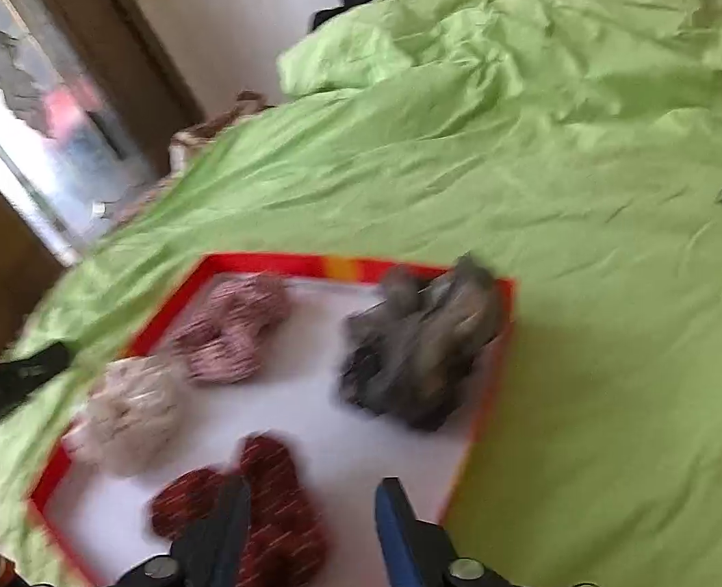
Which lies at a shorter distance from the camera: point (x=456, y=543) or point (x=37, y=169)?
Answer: Point (x=456, y=543)
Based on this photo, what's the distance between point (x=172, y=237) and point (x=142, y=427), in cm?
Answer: 27.4 centimeters
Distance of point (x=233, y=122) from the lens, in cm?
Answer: 73.3 centimeters
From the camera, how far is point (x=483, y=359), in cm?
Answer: 22.7 centimeters
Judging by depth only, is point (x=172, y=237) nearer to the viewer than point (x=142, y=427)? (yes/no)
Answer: No
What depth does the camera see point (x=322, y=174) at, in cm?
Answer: 46.7 centimeters
